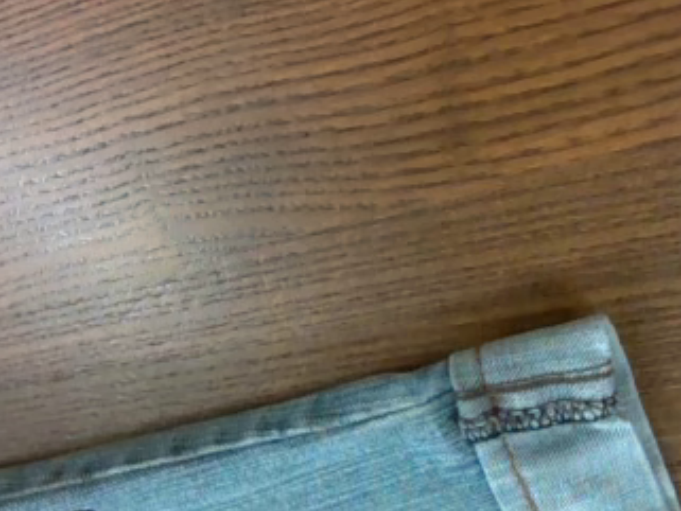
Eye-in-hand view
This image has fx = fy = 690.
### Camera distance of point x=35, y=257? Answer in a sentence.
The camera sees point x=35, y=257 at a depth of 183 mm.

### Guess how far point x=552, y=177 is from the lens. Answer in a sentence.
From the viewpoint of this photo, point x=552, y=177 is 142 mm away.

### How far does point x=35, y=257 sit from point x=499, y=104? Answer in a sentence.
Going straight from point x=499, y=104 to point x=35, y=257 covers 120 mm.

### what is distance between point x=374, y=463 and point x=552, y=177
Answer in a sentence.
The Euclidean distance from point x=374, y=463 to point x=552, y=177 measures 77 mm.

